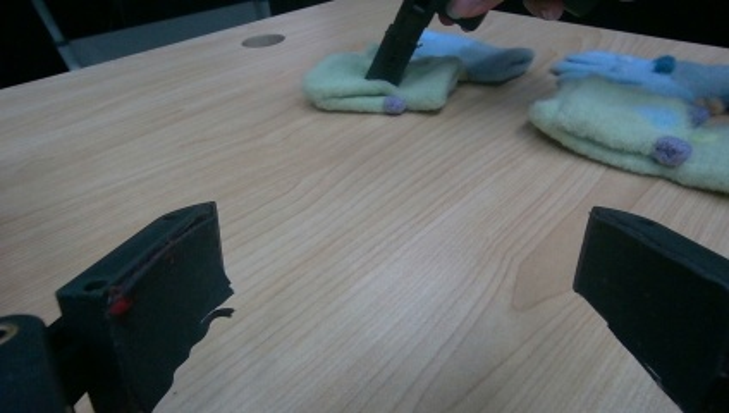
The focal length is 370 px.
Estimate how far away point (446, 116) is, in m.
0.266
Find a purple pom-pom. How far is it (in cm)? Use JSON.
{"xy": [671, 150], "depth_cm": 19.0}
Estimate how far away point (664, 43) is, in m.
0.349
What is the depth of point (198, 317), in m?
0.078
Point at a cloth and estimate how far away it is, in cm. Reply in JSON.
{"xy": [451, 59], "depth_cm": 29.4}
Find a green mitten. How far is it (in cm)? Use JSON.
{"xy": [637, 129], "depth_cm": 19.9}
